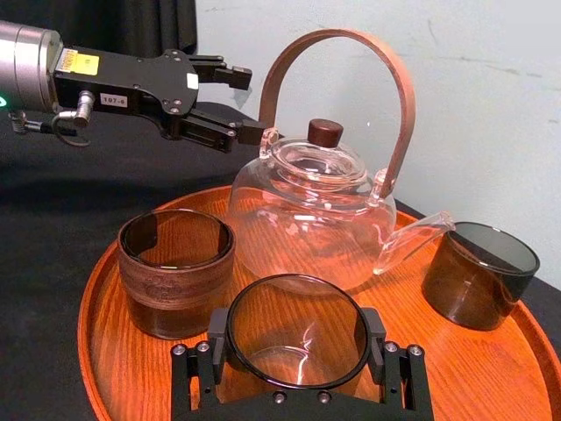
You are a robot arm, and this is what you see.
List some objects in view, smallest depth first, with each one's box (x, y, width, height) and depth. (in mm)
- round wooden tray: [78, 187, 483, 234], 232 mm
- clear glass teapot: [227, 29, 227, 260], 247 mm

